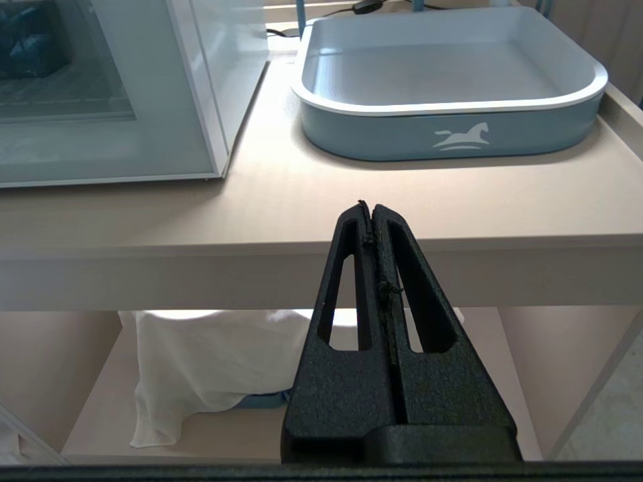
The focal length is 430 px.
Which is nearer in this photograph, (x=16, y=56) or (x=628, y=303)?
(x=16, y=56)

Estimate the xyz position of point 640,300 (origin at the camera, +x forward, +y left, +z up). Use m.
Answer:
(0.433, -0.328, -0.062)

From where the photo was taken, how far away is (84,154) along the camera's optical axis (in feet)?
1.391

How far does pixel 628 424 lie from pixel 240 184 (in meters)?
1.208

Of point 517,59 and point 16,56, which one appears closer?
point 16,56

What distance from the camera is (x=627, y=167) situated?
0.420m

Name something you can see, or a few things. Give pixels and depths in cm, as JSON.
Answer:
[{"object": "blue tray", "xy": [450, 131], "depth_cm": 43.1}]

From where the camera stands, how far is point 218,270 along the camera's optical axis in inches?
16.10

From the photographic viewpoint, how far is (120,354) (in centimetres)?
90.1

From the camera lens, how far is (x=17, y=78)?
37.9 cm

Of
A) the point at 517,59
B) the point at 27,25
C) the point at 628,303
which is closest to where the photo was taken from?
the point at 27,25

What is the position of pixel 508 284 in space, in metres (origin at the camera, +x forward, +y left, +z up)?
(0.412, -0.180, -0.042)

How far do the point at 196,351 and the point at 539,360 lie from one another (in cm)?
55.4

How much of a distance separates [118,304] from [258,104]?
0.304 m

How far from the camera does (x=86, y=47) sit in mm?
360

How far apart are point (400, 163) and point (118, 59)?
0.276 metres

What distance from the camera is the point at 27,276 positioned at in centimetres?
42.9

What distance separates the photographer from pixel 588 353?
55.1cm
